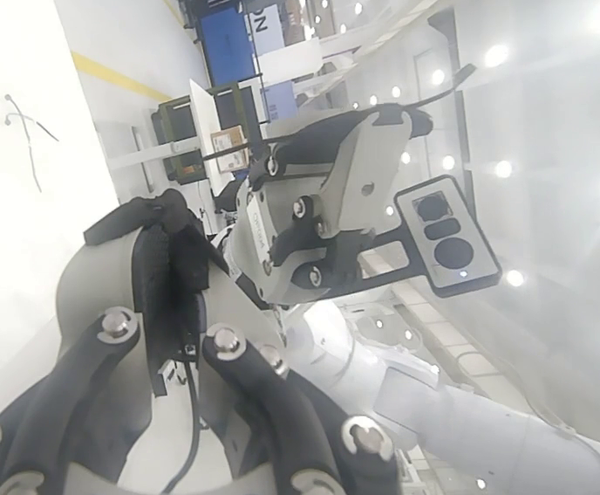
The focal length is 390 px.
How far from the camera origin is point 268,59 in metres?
5.960

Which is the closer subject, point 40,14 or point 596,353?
point 40,14

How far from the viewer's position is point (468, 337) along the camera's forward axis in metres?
6.404

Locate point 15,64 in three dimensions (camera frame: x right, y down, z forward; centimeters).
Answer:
(-29.1, -19.2, 33.4)

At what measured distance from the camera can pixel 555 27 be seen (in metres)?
5.056

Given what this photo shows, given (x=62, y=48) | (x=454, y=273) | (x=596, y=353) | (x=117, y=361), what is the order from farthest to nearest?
(x=596, y=353) > (x=62, y=48) > (x=454, y=273) > (x=117, y=361)

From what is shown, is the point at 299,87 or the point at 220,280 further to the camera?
the point at 299,87

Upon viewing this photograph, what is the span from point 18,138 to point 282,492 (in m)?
0.397

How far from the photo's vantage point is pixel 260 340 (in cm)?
9.9

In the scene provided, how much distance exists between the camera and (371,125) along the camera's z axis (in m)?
0.146

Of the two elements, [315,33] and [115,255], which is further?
[315,33]

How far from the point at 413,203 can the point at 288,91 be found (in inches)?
254.25

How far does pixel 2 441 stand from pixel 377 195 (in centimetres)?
14.6

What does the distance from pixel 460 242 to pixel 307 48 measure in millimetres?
6780

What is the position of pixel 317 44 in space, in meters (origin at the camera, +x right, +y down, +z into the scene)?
(0.179, -3.171, 6.395)

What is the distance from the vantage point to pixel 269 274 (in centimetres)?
20.7

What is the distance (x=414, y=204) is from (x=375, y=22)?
7144 mm

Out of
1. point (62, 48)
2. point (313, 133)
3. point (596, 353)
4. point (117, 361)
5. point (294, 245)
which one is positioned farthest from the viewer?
point (596, 353)

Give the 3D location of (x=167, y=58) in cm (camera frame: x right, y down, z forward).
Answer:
(-141.7, -203.9, 391.0)

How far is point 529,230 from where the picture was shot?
18.101 ft

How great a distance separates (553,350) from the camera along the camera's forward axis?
17.924 feet

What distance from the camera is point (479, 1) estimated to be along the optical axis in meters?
5.673

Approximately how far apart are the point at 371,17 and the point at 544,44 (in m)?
2.502
